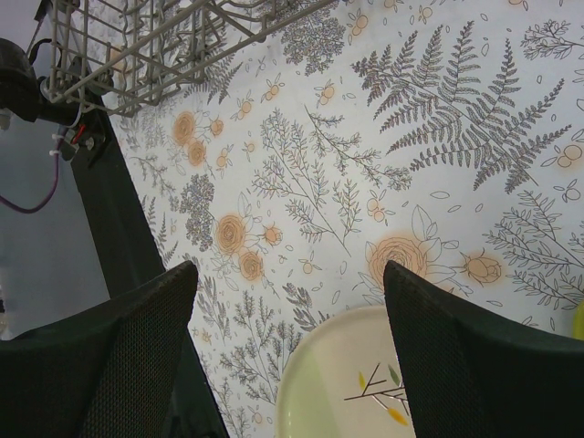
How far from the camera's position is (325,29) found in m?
0.308

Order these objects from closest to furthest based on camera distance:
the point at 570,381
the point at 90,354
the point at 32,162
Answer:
the point at 570,381 < the point at 90,354 < the point at 32,162

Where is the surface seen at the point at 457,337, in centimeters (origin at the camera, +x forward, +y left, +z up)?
(8.1, -3.8, -2.6)

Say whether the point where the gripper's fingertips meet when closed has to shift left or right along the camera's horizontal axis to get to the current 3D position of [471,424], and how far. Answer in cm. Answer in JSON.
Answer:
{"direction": "right", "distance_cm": 4.0}

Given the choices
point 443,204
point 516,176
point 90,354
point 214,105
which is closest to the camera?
point 90,354

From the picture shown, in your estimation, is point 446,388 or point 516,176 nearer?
point 446,388

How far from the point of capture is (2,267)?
751 mm

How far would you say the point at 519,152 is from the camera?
8.62 inches

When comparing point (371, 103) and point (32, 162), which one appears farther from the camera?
point (32, 162)

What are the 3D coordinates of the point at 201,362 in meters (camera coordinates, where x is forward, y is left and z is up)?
(0.372, 0.095, -0.146)

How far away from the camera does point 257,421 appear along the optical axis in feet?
1.066

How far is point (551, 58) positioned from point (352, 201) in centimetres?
15.2

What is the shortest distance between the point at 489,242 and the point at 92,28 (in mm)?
631

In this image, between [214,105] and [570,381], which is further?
[214,105]

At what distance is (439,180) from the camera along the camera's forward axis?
0.246 meters

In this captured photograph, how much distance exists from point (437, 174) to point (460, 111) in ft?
0.145

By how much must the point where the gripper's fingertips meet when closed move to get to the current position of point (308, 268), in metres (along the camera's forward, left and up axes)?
(0.154, -0.015, -0.019)

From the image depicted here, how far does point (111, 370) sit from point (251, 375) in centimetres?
27.5

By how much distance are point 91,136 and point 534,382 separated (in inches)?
23.85

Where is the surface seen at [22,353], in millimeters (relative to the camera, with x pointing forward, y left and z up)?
(54, 41, -20)

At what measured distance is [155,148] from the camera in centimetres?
44.4

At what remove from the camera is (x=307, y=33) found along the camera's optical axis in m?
0.320

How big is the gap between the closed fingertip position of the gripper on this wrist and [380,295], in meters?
0.138

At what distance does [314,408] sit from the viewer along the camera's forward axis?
0.931ft

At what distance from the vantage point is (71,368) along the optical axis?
6.5 cm

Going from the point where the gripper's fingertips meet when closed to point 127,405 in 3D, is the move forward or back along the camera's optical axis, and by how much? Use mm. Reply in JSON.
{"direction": "back", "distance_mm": 62}

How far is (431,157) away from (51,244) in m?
0.630
